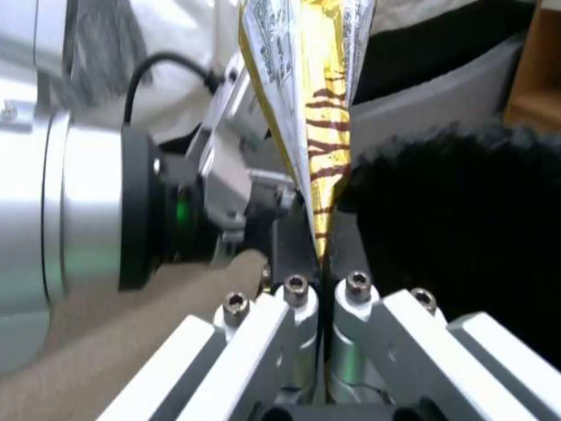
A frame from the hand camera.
the surface at (x=49, y=393) → the surface at (x=236, y=80) length: 64.7cm
the surface at (x=232, y=204) observed depth: 17.6cm
the surface at (x=102, y=98) z-depth: 46.2cm
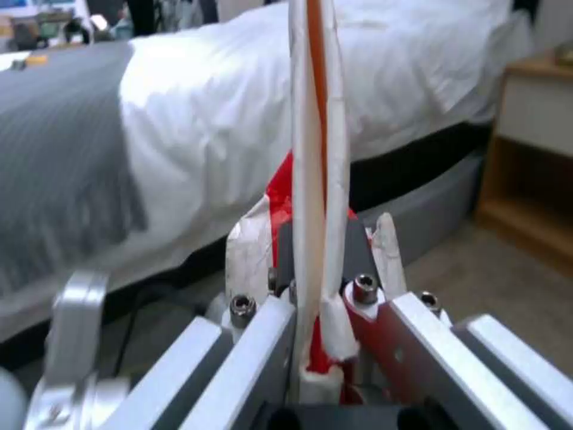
the surface at (x=114, y=186) → the surface at (x=498, y=175) length: 121.2cm
the surface at (x=114, y=186) observed depth: 49.1cm
the surface at (x=202, y=63) z-depth: 56.7cm
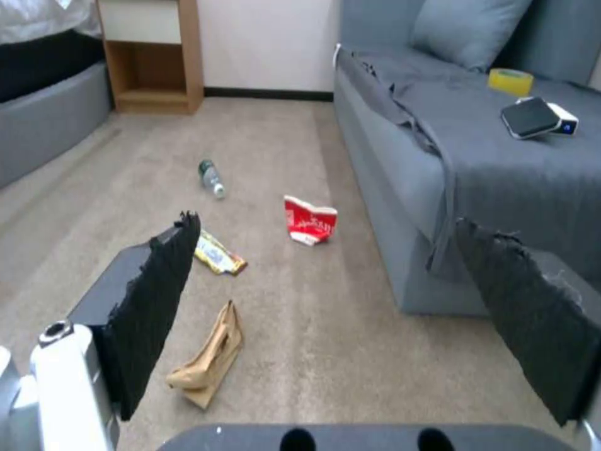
the surface at (x=370, y=32) → the surface at (x=48, y=264) length: 162.9cm
the surface at (x=370, y=32) observed depth: 168.8cm
the surface at (x=422, y=80) z-depth: 94.3cm
